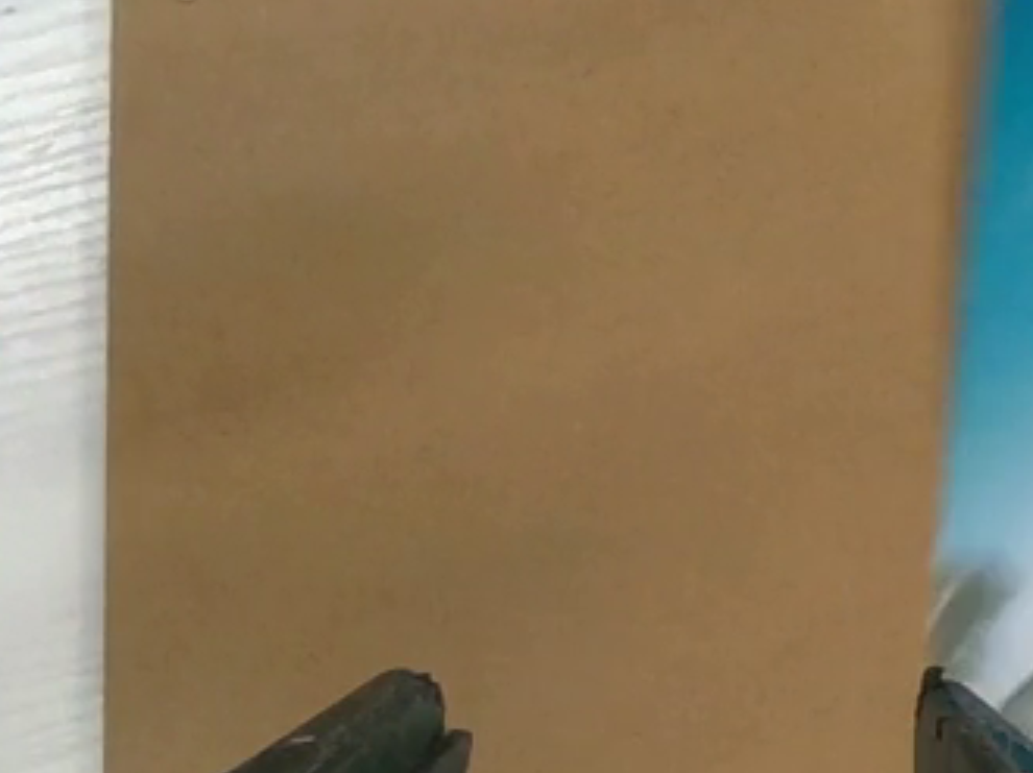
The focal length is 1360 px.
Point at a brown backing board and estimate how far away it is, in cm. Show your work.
Location: (539, 29)
Endpoints: (110, 523), (927, 535)
Apparent span = sqrt((927 - 110)^2 + (535 - 523)^2) = 817 px
Actual span ≈ 18.4 cm
Distance = focal length * actual span / apparent span = 1360 * 18.4 / 817 = 30.6 cm
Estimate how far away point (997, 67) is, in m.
0.315
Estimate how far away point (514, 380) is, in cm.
29.3
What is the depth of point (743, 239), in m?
0.304
